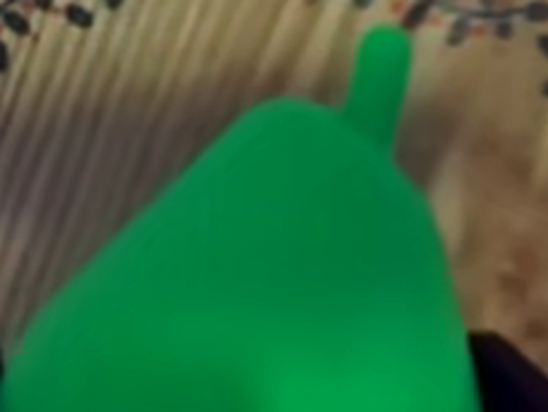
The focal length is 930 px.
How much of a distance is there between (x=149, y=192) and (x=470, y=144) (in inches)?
3.50

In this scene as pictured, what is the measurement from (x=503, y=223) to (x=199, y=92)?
9.2cm

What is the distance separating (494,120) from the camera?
25.0 centimetres

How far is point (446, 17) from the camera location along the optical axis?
0.801 feet

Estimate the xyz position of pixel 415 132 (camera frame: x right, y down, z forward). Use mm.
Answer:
(39, -20, 251)

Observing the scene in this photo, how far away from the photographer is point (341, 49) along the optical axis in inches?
9.68

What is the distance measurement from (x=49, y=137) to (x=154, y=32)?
4.0 cm

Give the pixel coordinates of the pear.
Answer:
(250, 341)

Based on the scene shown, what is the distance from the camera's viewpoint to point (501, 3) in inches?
9.57

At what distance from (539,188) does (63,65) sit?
0.444 feet

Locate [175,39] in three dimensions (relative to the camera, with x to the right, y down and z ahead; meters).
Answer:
(-0.026, -0.044, 0.244)

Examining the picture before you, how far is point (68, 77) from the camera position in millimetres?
244

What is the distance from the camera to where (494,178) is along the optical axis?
0.25 meters

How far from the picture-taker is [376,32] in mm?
244

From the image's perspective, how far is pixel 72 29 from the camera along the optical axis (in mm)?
241
